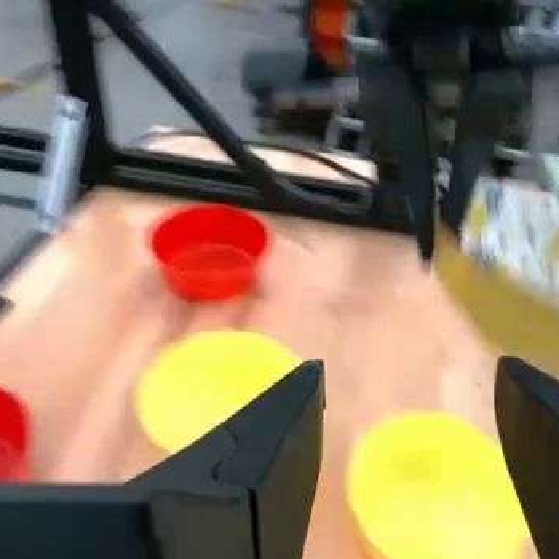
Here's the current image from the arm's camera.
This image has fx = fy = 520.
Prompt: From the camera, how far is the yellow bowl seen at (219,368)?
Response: Approximately 42.1 cm

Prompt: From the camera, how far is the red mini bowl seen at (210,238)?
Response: Approximately 55.3 cm

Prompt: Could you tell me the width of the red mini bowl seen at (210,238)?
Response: Approximately 10.8 cm

